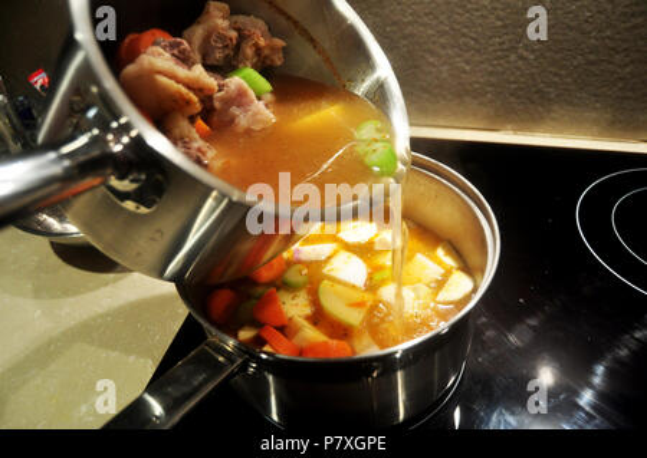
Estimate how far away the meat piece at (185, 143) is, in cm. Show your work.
Opposite edges: (167, 115), (211, 160)
Real span ≈ 3.1 cm
Span in the image = √((211 - 167)² + (160 - 115)²) = 63 px
Focal length ≈ 500 px
Distance from the camera = focal length · real span / span in the image = 500 · 3.1 / 63 = 24.6 cm
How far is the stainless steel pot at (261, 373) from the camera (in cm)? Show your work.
Opposite edges: (108, 428), (493, 211)
Real span ≈ 23.6 cm
Span in the image = √((493 - 108)² + (428 - 211)²) = 442 px
Distance from the camera = focal length · real span / span in the image = 500 · 23.6 / 442 = 26.7 cm
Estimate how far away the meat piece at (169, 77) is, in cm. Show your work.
Opposite edges: (137, 57), (199, 113)
Real span ≈ 4.0 cm
Span in the image = √((199 - 137)² + (113 - 57)²) = 84 px
Distance from the camera = focal length · real span / span in the image = 500 · 4.0 / 84 = 23.8 cm
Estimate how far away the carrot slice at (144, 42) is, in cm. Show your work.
Opposite edges: (118, 64), (169, 33)
Real span ≈ 3.1 cm
Span in the image = √((169 - 118)² + (64 - 33)²) = 60 px
Distance from the camera = focal length · real span / span in the image = 500 · 3.1 / 60 = 25.8 cm
